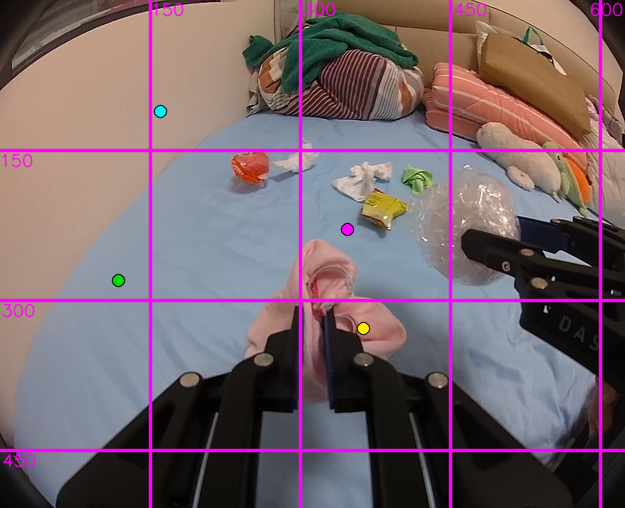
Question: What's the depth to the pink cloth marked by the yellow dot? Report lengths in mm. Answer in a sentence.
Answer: It's 119 millimetres away.

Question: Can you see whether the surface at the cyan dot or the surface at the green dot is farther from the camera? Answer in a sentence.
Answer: The surface at the cyan dot is the more distant one.

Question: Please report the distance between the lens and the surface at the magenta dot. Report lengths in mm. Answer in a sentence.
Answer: I'd estimate 338 millimetres.

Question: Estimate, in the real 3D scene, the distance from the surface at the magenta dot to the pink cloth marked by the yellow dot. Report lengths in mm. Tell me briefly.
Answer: Around 232 millimetres.

